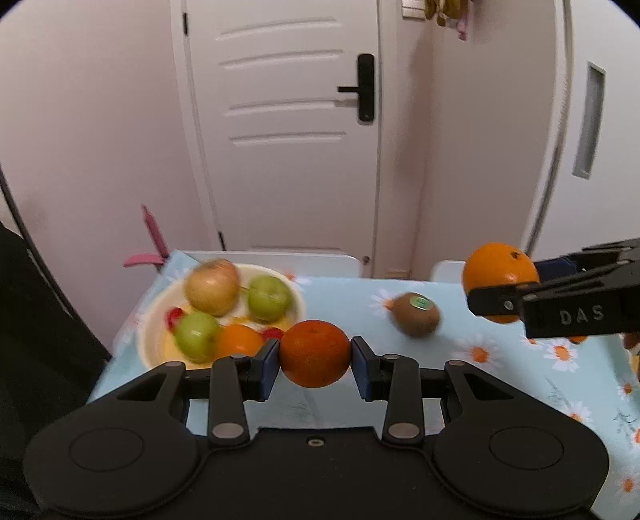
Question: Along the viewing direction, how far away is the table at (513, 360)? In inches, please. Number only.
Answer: 11.4

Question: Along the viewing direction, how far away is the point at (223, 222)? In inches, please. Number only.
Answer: 55.7

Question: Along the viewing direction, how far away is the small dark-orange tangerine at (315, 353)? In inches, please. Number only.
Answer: 5.2

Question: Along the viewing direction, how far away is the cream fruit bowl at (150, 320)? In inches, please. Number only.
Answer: 12.9

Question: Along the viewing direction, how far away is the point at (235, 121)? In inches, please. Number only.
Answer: 43.0

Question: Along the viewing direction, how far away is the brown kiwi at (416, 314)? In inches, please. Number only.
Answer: 12.6

